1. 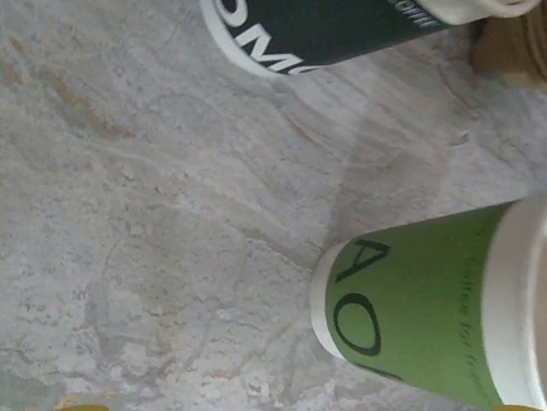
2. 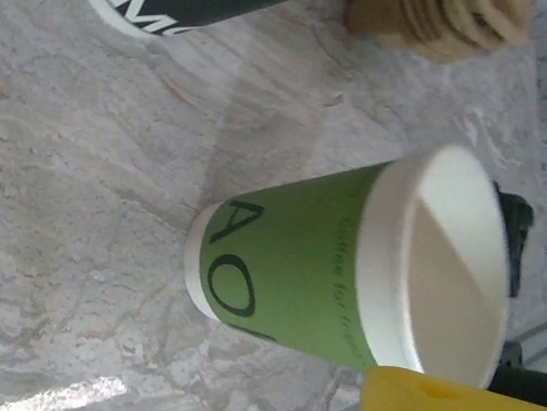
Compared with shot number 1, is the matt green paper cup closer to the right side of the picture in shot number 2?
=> no
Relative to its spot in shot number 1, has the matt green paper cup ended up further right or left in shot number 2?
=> left
